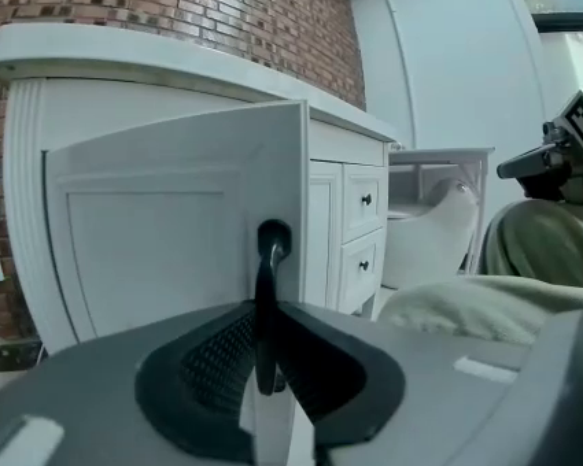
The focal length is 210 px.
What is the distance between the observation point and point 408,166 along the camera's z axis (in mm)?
1408

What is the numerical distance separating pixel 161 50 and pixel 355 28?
7.016 ft

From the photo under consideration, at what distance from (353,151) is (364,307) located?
63.9 centimetres

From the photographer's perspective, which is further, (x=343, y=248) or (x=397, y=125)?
(x=397, y=125)

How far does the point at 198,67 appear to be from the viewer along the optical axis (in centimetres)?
19.7

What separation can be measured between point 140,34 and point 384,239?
2.948 ft

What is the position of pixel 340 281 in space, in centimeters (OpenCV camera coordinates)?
(14.5, 14.4, 60.9)

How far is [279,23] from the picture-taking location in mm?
793

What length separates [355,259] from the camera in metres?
0.656

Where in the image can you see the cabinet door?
(158, 241)

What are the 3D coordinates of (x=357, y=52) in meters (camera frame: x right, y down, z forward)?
(0.620, -1.522, 1.375)

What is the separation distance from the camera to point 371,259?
2.431 ft

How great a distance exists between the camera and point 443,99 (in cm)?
113.1

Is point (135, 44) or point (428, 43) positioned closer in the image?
point (135, 44)

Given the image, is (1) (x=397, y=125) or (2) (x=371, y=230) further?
(1) (x=397, y=125)

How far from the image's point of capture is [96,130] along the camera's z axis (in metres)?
0.164

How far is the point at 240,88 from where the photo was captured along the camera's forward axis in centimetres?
25.6

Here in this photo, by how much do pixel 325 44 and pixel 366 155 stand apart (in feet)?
3.720

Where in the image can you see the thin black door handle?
(269,269)
